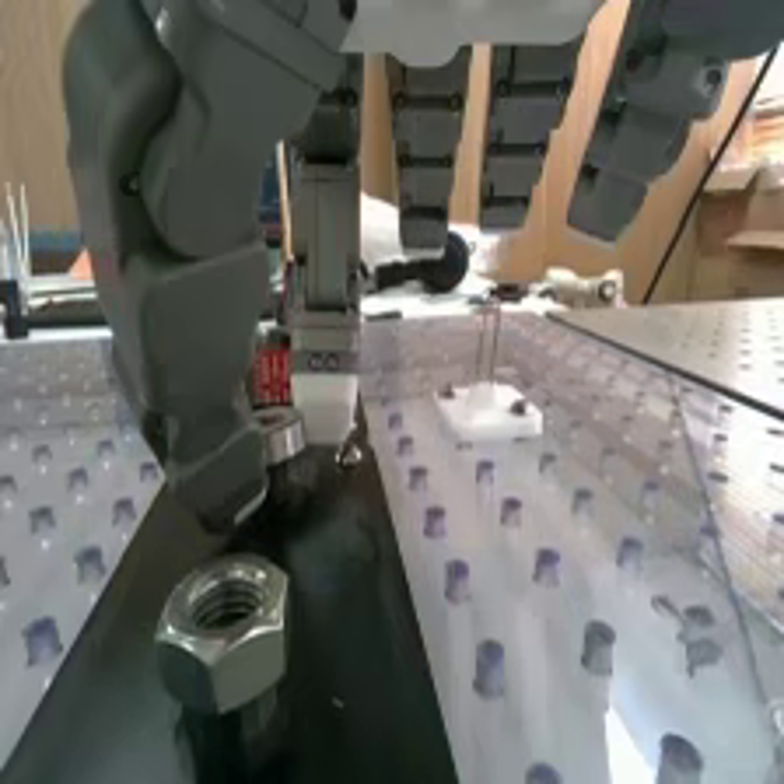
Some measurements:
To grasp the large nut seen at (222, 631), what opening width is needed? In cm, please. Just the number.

1.8

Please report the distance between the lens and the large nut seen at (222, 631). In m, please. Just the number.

0.069

